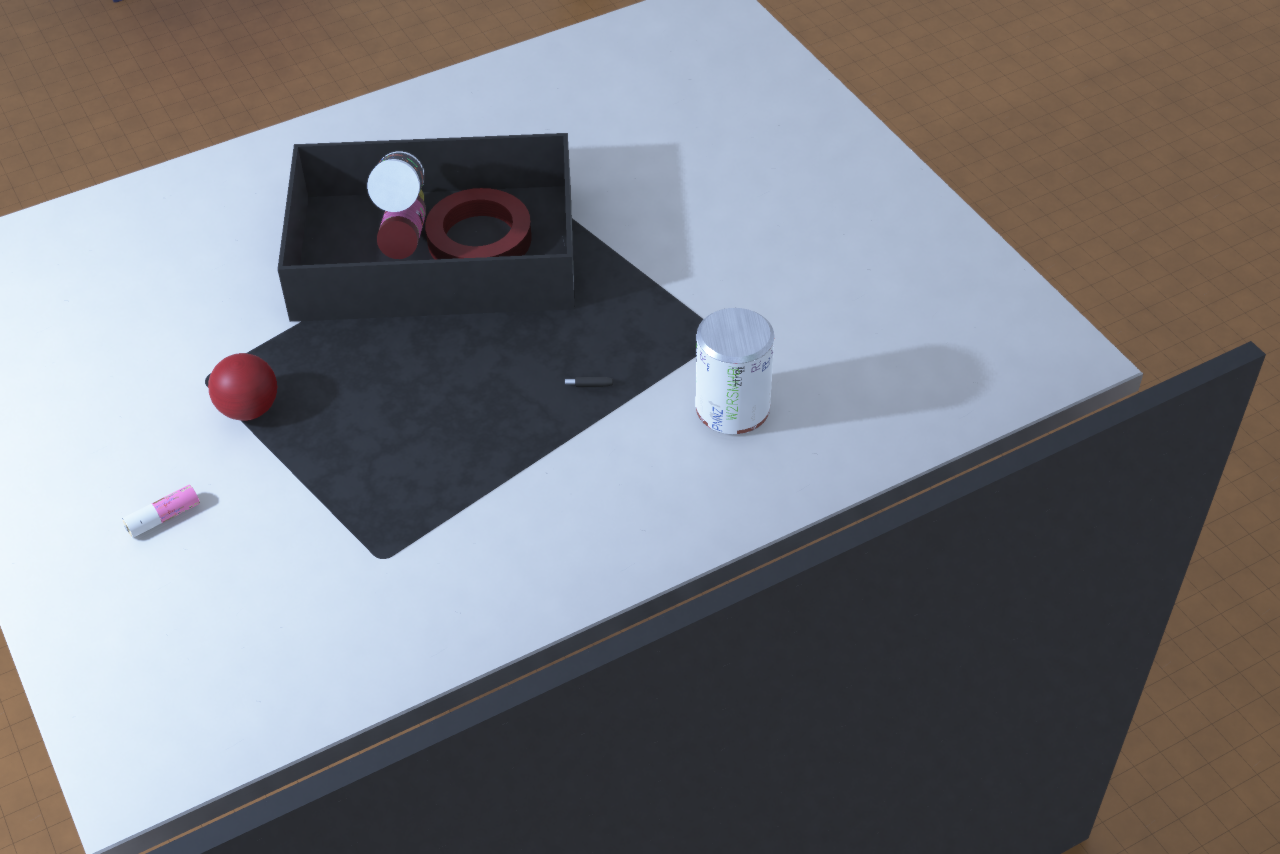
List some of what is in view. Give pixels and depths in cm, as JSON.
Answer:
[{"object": "battery", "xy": [160, 511], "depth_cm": 163.6}, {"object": "ball", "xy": [242, 386], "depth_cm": 168.6}]

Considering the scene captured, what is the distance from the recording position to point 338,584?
1.599 m

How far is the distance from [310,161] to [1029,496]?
0.874 meters

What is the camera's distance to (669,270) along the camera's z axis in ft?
6.142

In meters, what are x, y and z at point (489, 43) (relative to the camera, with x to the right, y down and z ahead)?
(-0.299, -0.762, 3.456)

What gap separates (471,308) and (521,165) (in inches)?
8.06

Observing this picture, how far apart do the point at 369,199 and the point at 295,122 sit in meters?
0.177

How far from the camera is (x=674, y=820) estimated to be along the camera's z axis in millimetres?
1633

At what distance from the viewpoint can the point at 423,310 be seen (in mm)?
1824

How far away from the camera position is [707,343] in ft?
5.396

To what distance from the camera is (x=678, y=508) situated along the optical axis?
165.3 centimetres

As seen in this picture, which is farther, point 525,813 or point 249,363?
point 249,363

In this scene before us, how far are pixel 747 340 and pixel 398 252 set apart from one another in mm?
405

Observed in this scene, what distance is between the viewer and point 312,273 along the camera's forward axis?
1.777m

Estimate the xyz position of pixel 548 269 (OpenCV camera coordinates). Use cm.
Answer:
(-9.4, -16.2, 178.8)

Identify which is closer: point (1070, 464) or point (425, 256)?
point (1070, 464)

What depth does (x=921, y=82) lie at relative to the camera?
335.3 cm

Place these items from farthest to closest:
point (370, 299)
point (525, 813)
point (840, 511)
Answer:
point (370, 299) → point (840, 511) → point (525, 813)
